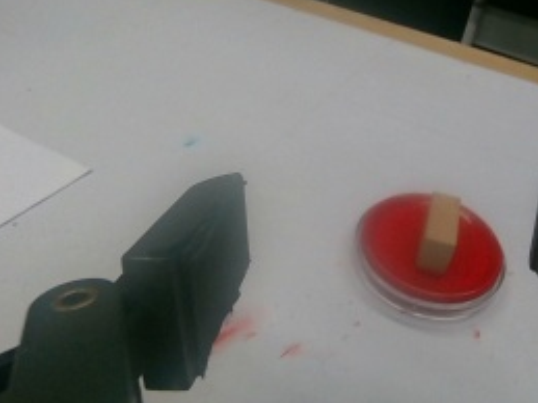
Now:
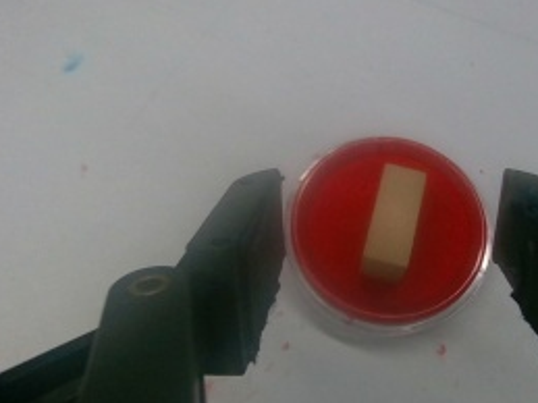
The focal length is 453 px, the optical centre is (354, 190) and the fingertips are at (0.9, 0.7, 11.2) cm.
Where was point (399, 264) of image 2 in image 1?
[446, 256]
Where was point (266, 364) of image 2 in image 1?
[342, 335]
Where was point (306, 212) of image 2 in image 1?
[371, 227]
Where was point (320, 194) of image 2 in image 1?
[382, 217]
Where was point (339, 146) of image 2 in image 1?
[393, 194]
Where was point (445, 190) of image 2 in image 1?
[472, 226]
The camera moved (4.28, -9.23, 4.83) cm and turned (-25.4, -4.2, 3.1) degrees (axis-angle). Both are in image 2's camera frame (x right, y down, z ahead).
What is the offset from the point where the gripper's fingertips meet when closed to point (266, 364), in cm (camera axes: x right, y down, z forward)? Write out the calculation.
In image 1: (342, 335)
Lens distortion: small
Without the rotation = (342, 335) rotated by (25.4, 4.2, -3.1) degrees = (378, 129)
Disparity in y = 129 - 364 = -235 px
Pixels from centre = 129 - 190 = -61 px
Depth = (focal length * move down - pixels from centre * move ahead) / disparity = (453 * (-9.23) - (-61) * 4.83) / (-235) = (-4181.19 - (-294.63)) / (-235) = -3886.56 / (-235) = 16.5 cm
Right of the camera = (x - centre x) * depth / focal length = (266 - 354) * 16.5 / 453 = -3.2 cm
Down from the camera = (y - centre y) * depth / focal length = (364 - 190) * 16.5 / 453 = 6.3 cm
From the fingertips = (right, down, depth) - fingertips = (-3.2, 6.3, 16.5) - (0.9, 0.7, 11.2) = (-4.1, 5.6, 5.3) cm
Would the fingertips close on that exact spot? no
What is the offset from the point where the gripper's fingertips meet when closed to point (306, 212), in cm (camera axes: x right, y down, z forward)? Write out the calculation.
In image 1: (371, 227)
Lens distortion: small
Without the rotation = (371, 227) rotated by (25.4, 4.2, -3.1) degrees = (404, 16)
Disparity in y = 16 - 212 = -196 px
Pixels from centre = 16 - 190 = -174 px
Depth = (focal length * move down - pixels from centre * move ahead) / disparity = (453 * (-9.23) - (-174) * 4.83) / (-196) = (-4181.19 - (-840.42)) / (-196) = -3340.77 / (-196) = 17.0 cm
Right of the camera = (x - centre x) * depth / focal length = (306 - 354) * 17.0 / 453 = -1.8 cm
Down from the camera = (y - centre y) * depth / focal length = (212 - 190) * 17.0 / 453 = 0.8 cm
From the fingertips = (right, down, depth) - fingertips = (-1.8, 0.8, 17.0) - (0.9, 0.7, 11.2) = (-2.7, 0.1, 5.8) cm
Would the fingertips close on that exact spot? no
